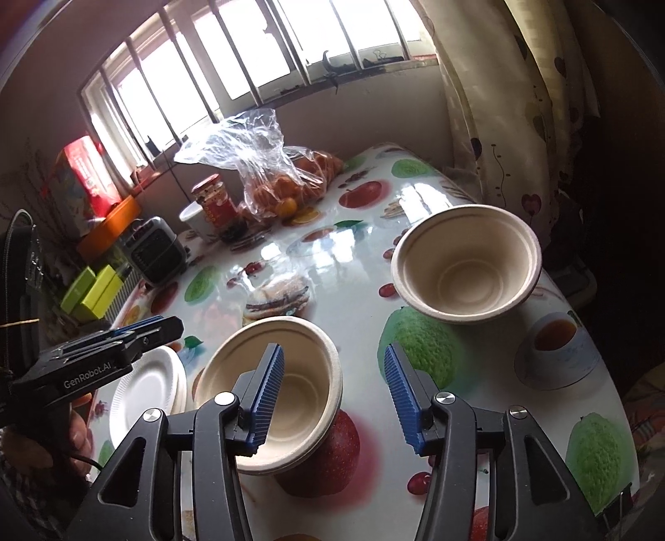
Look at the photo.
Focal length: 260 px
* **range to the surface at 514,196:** 15in.
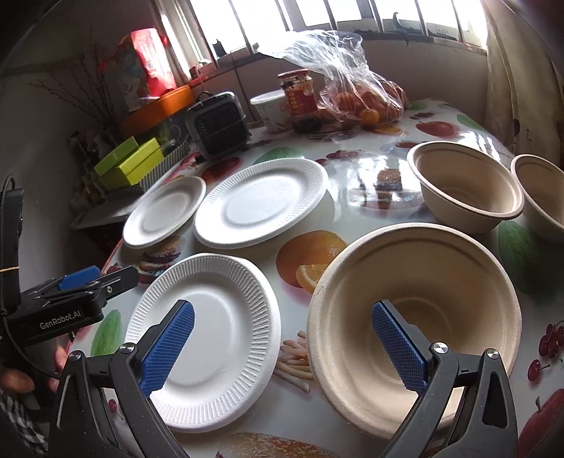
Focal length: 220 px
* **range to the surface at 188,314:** 4in.
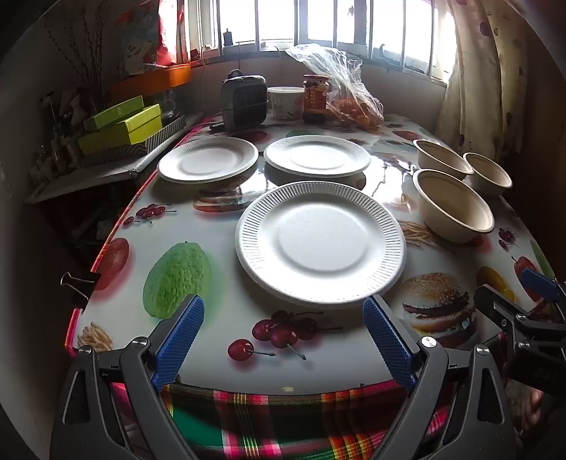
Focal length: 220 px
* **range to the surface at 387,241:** 8in.
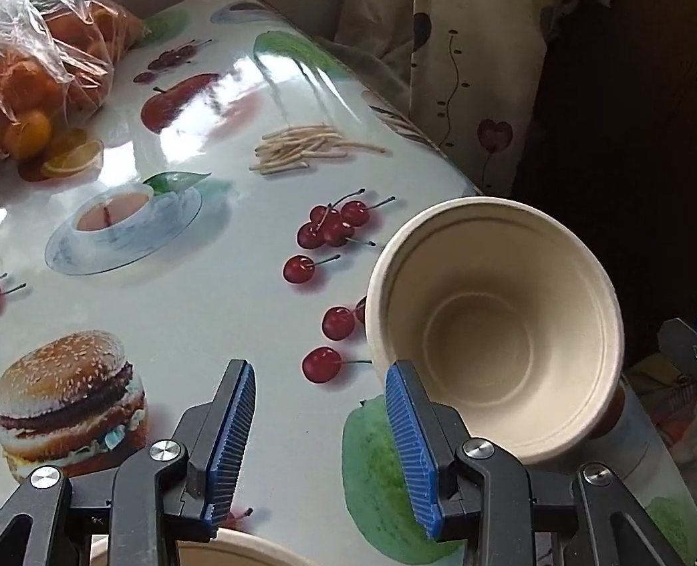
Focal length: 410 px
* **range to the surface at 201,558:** 5in.
